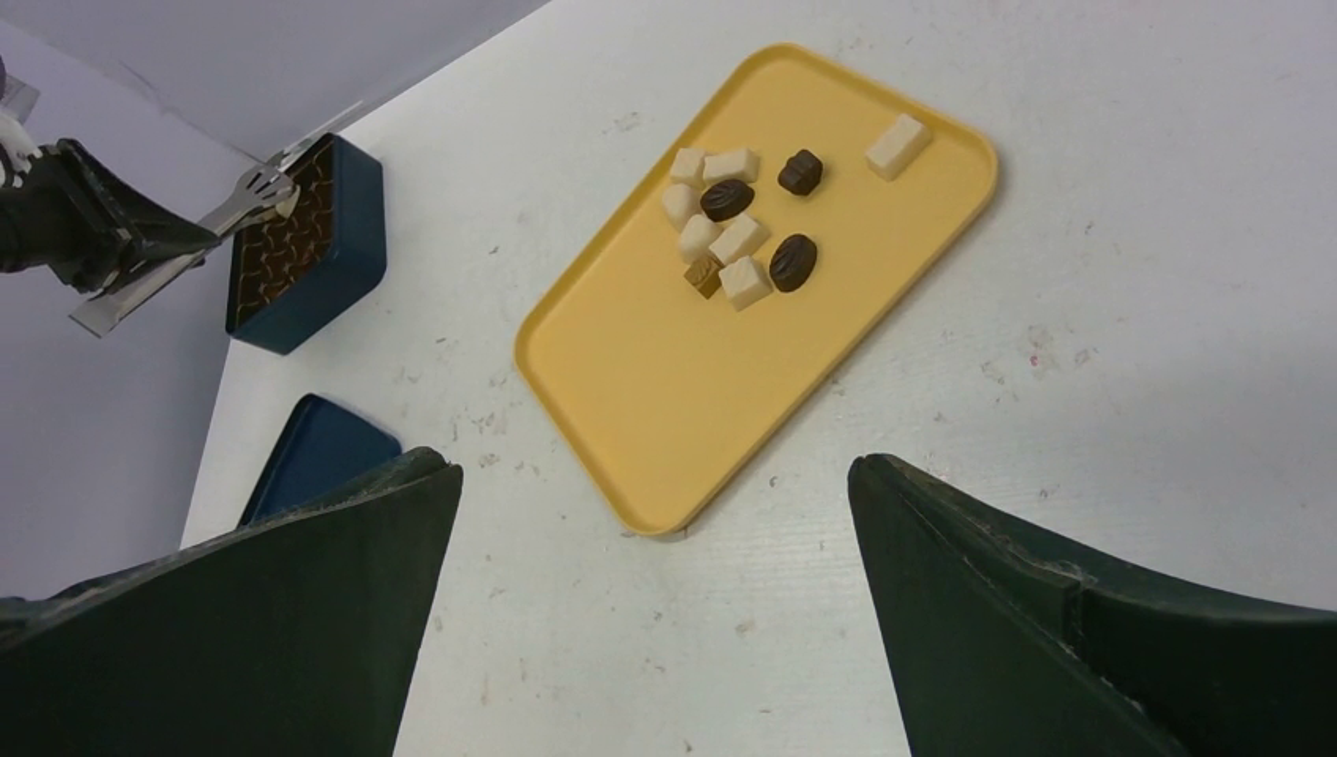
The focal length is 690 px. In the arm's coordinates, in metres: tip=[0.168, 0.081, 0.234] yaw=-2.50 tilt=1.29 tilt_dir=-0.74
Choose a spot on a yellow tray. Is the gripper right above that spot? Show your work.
Yellow tray: at (670, 379)
Spot straight below the gripper: (910, 559)
Error right in the picture ≈ -0.139 m
Error up in the picture ≈ 0.124 m
Picture right, in the arm's axes = (cos(yaw), sin(yaw)) = (cos(-2.50), sin(-2.50)) = (-0.801, -0.598)
Picture up, in the arm's axes = (-sin(yaw), cos(yaw)) = (0.598, -0.801)
Move = error right * picture right + error up * picture up = -0.139 * (-0.801, -0.598) + 0.124 * (0.598, -0.801) = (0.185, -0.016) m
New position = tip + move = (0.168, 0.081) + (0.185, -0.016) = (0.353, 0.065) m
Length of the move = sqrt(0.185^2 + (-0.016)^2) = 0.186 m
Lined up (within 0.02 m)? 0.186 >= 0.02, so no
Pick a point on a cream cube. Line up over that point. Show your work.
Cream cube: at (744, 235)
Spot straight below the gripper: (910, 559)
Error right in the picture ≈ -0.075 m
Error up in the picture ≈ 0.204 m
Picture right, in the arm's axes = (cos(yaw), sin(yaw)) = (cos(-2.50), sin(-2.50)) = (-0.801, -0.598)
Picture up, in the arm's axes = (-sin(yaw), cos(yaw)) = (0.598, -0.801)
Move = error right * picture right + error up * picture up = -0.075 * (-0.801, -0.598) + 0.204 * (0.598, -0.801) = (0.182, -0.119) m
New position = tip + move = (0.168, 0.081) + (0.182, -0.119) = (0.350, -0.038) m
Length of the move = sqrt(0.182^2 + (-0.119)^2) = 0.217 m
Lined up already (within 0.02 m)? 0.217 >= 0.02, so no
